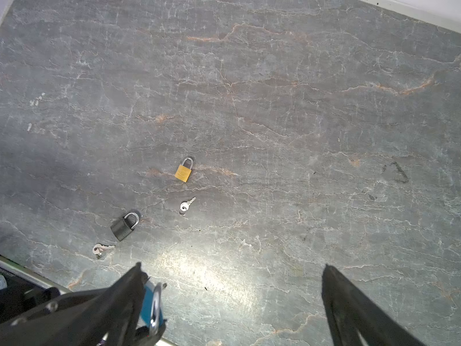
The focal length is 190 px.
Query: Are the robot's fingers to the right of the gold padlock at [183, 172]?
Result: Yep
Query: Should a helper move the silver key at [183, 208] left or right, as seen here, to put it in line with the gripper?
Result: Right
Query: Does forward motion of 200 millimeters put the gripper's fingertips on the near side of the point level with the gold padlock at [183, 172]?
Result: Yep
